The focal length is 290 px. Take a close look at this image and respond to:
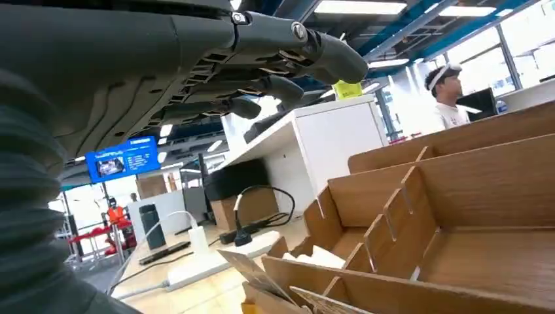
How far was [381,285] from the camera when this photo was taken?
0.124m

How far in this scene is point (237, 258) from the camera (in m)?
0.179

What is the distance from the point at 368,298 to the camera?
0.133 meters

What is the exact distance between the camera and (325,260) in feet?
0.701

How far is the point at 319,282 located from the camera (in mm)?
164
